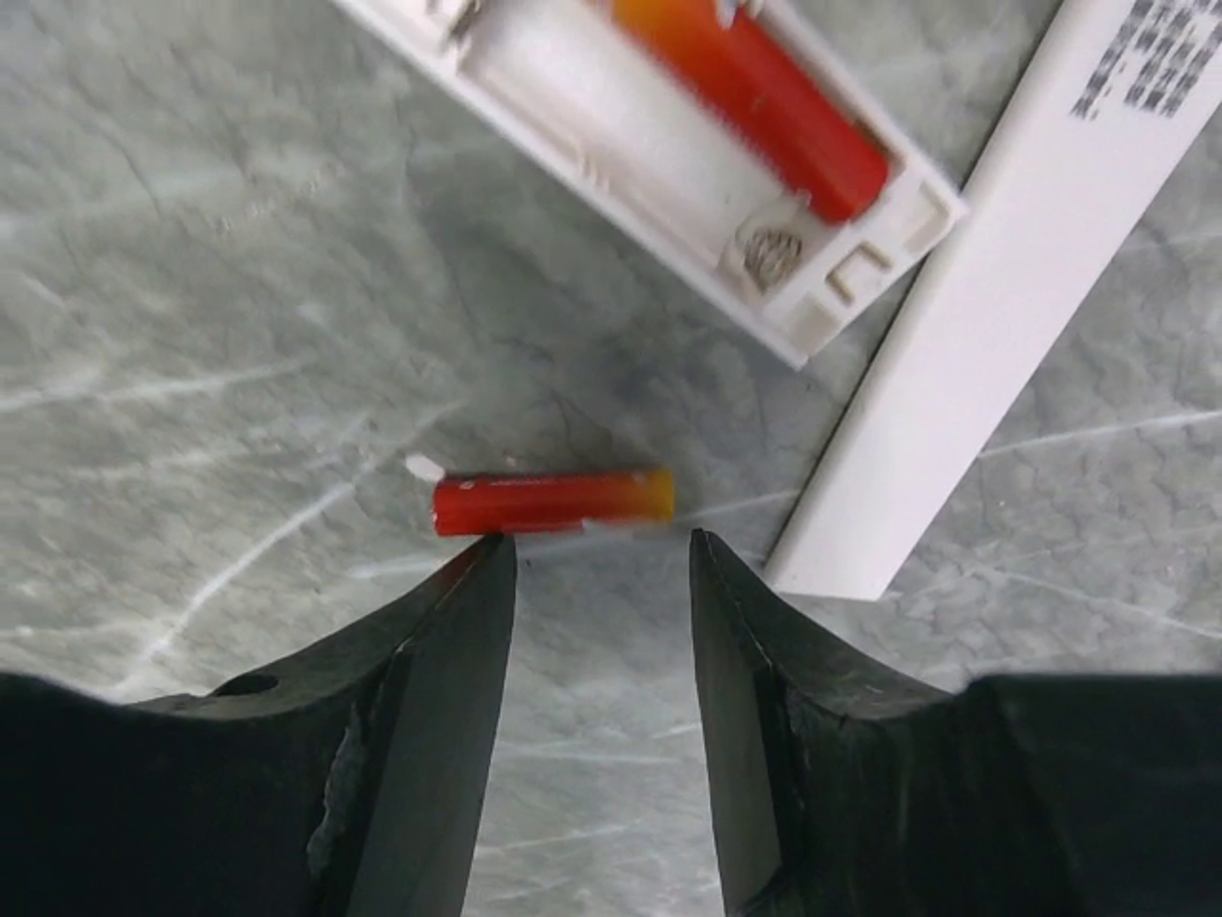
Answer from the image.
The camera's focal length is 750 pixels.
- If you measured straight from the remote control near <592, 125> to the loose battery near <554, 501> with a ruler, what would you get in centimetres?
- About 6.9 centimetres.
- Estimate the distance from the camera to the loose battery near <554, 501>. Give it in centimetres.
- Roughly 13.6 centimetres.
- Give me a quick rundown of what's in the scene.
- Two black gripper fingers reach in from the bottom over a grey marble-patterned surface, with a red and gold battery lying just ahead of them. Above it is a white open battery compartment holding another battery, with an empty slot beside it. A long white strip with dark printing lies on the right.
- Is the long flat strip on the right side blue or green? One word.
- White
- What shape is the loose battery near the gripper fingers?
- It's a cylinder.
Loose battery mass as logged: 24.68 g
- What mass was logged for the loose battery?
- The logged mass is 24.68 g.
